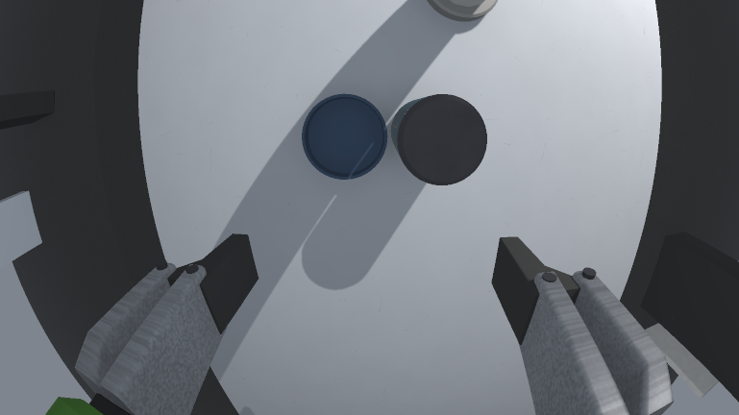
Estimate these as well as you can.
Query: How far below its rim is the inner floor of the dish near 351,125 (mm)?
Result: 12
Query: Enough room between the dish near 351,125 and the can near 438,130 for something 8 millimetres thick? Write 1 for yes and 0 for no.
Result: 0
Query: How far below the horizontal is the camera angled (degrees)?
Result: 71
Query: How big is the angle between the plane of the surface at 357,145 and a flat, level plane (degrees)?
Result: 0
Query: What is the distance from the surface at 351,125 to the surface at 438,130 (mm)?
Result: 130
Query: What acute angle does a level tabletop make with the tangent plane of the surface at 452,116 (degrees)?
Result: 0
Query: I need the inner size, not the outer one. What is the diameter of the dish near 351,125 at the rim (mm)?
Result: 88
